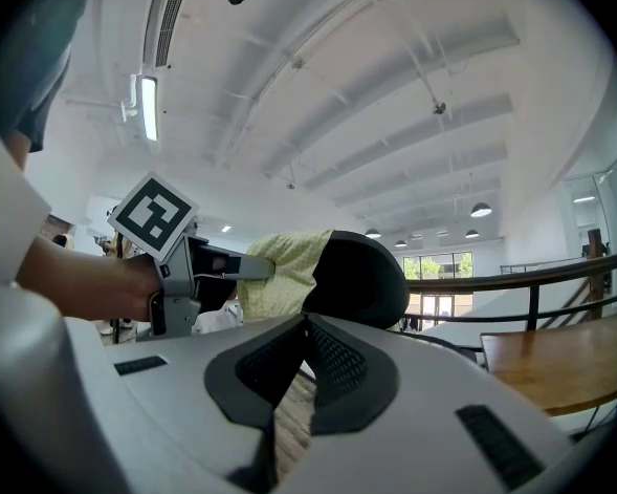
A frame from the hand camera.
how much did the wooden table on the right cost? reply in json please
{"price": null, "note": "can't tell the price from a photo"}

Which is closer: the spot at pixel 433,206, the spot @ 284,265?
The spot @ 284,265

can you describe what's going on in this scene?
a fisheye view from a gripper shows a person's arm on the left and a device holding a pale yellow checked cloth against a dark rounded object. it's inside a big room with a high white ceiling, hanging lamps, a railing and a wooden tabletop on the right, with windows in the back.

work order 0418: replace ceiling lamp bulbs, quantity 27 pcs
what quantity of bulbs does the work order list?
27 pcs

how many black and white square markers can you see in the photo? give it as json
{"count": 1}

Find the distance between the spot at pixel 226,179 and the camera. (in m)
3.51 meters

